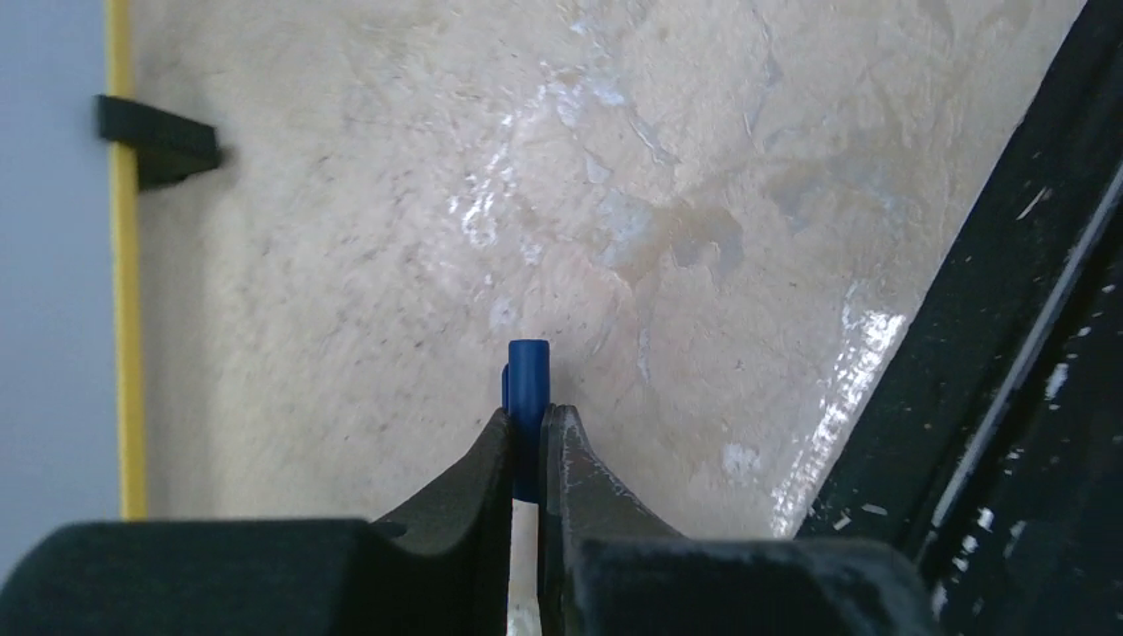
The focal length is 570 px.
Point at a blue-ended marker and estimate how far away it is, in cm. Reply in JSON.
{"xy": [525, 380], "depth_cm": 14.5}
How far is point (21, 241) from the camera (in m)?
0.14
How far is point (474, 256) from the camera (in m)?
0.18
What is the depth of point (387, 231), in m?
0.18
